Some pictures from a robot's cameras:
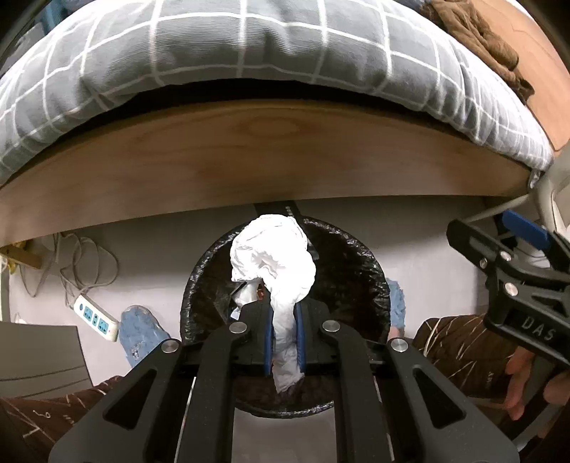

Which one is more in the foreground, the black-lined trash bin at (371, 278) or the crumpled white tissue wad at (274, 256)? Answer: The crumpled white tissue wad
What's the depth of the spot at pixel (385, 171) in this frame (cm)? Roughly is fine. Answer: Roughly 27 cm
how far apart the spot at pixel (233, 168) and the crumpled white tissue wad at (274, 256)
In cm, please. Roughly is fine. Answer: Roughly 14 cm
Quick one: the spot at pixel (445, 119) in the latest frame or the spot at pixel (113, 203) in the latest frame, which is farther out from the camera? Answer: The spot at pixel (113, 203) in the latest frame
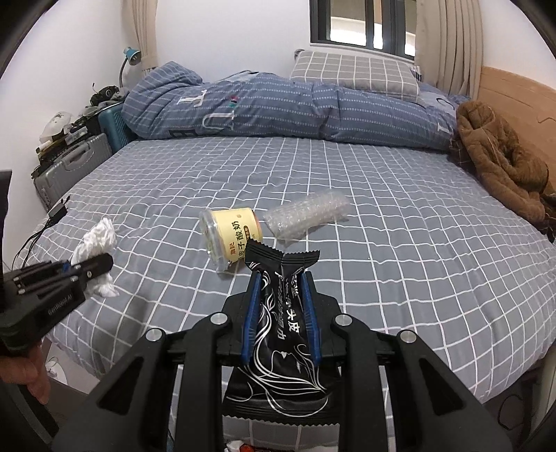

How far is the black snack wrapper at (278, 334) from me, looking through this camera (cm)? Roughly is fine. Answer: Roughly 10 cm
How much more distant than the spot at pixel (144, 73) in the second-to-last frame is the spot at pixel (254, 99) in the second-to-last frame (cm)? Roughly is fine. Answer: Roughly 7 cm
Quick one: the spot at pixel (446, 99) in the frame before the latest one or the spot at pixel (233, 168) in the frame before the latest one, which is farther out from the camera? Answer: The spot at pixel (233, 168) in the frame before the latest one
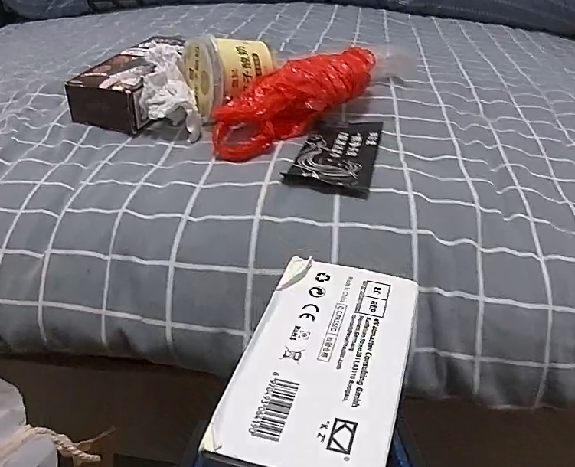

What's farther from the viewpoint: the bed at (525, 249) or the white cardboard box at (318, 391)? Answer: The bed
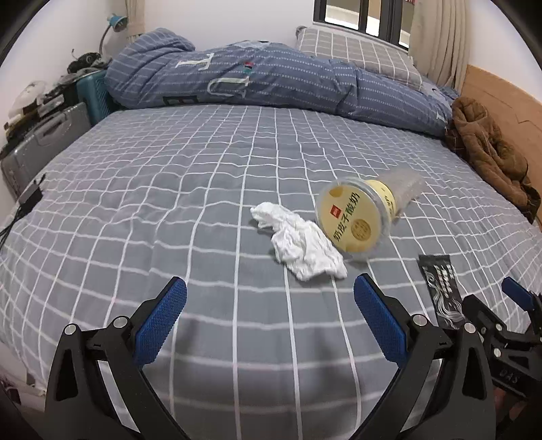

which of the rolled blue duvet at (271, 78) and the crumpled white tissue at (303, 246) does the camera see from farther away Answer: The rolled blue duvet
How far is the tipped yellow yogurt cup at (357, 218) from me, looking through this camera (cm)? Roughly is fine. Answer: Roughly 19 cm
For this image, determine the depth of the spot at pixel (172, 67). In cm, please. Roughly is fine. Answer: Roughly 59 cm
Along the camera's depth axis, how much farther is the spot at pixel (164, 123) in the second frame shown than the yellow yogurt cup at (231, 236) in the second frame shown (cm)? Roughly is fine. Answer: Roughly 55 cm
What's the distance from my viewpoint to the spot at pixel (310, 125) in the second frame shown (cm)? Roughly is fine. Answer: Roughly 73 cm
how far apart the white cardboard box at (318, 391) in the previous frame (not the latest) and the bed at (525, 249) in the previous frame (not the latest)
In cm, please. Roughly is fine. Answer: Roughly 24 cm
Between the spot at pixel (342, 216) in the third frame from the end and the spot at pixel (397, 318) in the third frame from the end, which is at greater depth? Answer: The spot at pixel (342, 216) in the third frame from the end
